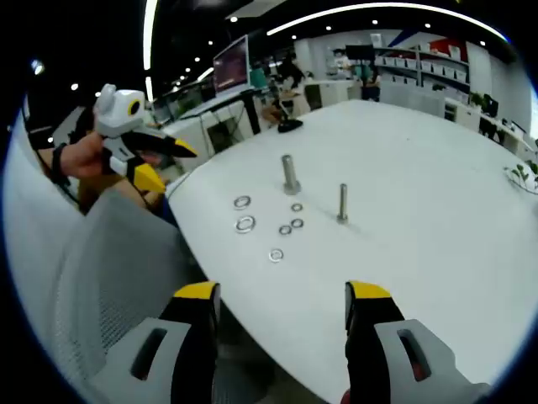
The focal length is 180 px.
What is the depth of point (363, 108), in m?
0.735
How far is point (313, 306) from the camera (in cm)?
16.3
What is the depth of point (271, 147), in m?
0.503
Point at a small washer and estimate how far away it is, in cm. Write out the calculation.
Location: (245, 223)
Edge pixels: (235, 229), (254, 219)
Size in pixels = √((254 − 235)² + (229 − 219)²) = 21 px
Actual size ≈ 3.4 cm
Distance from the camera = focal length × actual size ÷ size in pixels = 180 × 3.4 ÷ 21 = 29.1 cm
